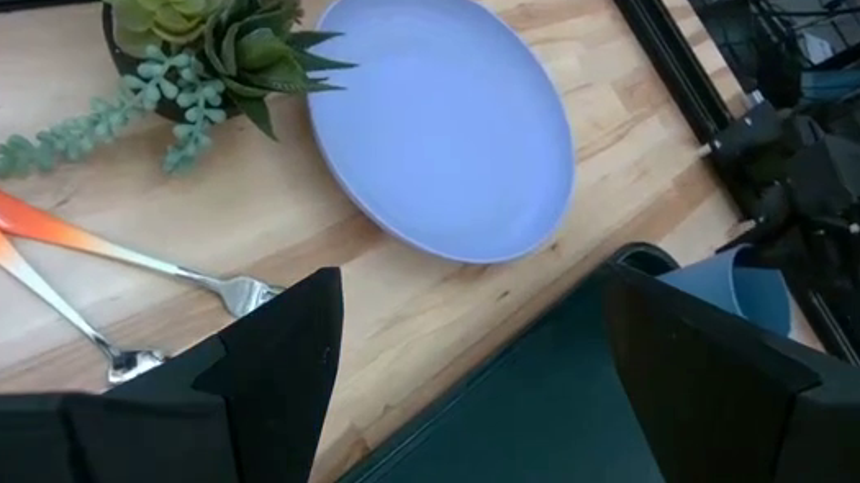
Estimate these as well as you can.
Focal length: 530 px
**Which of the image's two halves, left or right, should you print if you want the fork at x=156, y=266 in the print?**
Left.

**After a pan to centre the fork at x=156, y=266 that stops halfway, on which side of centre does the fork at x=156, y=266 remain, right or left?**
Left.

